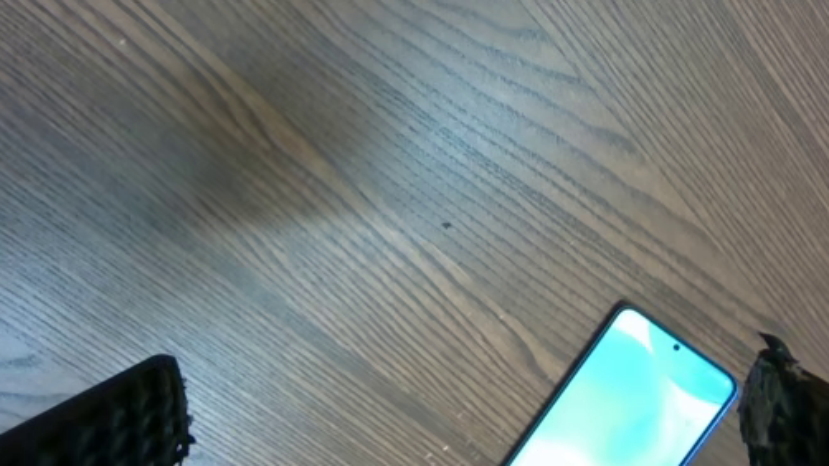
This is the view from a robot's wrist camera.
my fingertips and the phone located at (633, 412), less than 0.24 m apart?
Answer:
No
